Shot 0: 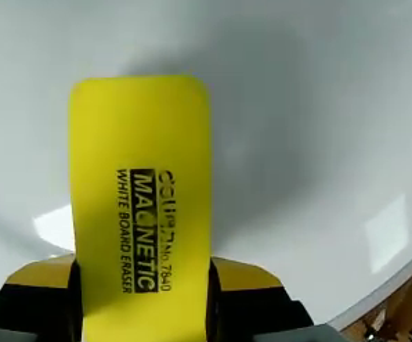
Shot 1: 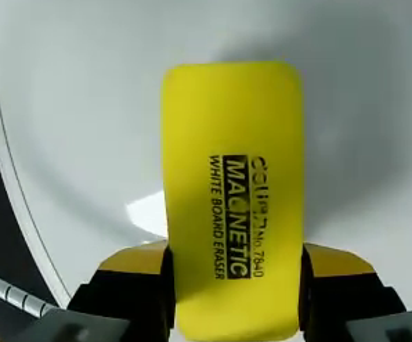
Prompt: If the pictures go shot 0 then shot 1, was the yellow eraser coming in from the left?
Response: Yes

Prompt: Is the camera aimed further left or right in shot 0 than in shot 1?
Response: Right

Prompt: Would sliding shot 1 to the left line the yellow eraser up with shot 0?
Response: Yes

